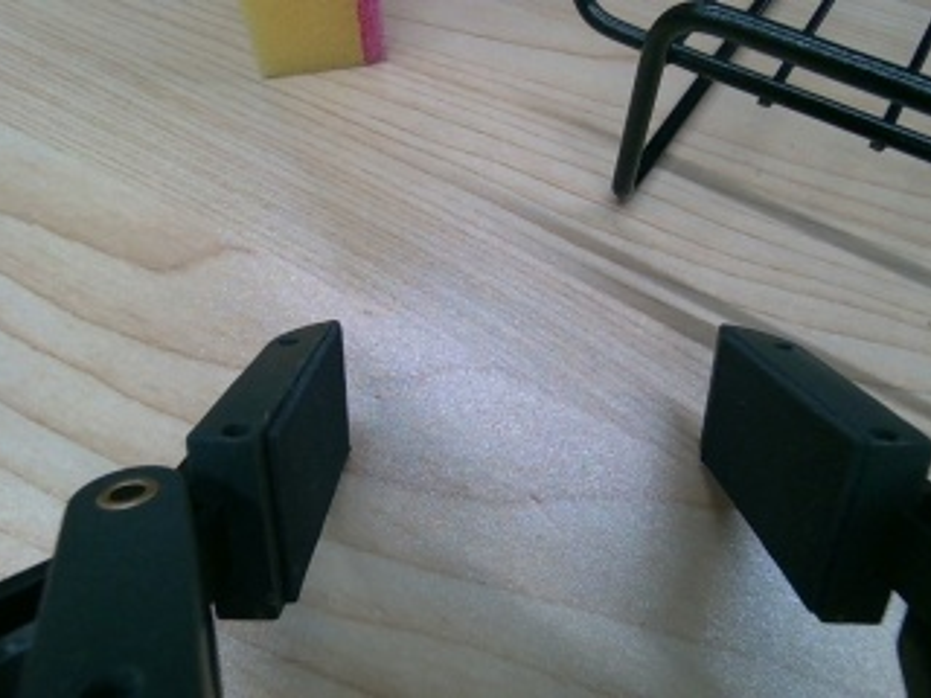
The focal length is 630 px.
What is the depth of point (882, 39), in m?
0.16
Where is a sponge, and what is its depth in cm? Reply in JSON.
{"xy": [315, 36], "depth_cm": 14.4}
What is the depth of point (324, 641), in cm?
9.2
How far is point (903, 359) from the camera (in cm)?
11.5
